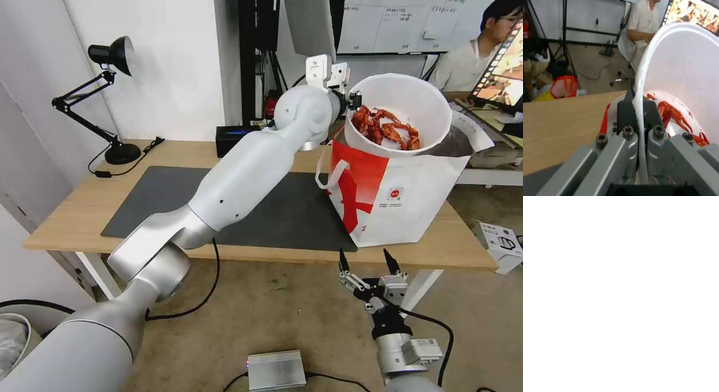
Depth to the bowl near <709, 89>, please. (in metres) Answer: It's roughly 0.20 m from the lens.
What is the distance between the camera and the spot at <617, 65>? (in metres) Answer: The camera is 2.78 m from the spot at <617, 65>.
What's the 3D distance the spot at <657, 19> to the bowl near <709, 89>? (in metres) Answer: About 2.01 m.
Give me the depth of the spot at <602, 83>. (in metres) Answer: Roughly 2.24 m.
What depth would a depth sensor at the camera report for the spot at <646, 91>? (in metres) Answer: I'd say 0.20 m.
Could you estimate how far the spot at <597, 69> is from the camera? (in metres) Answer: 2.47 m.
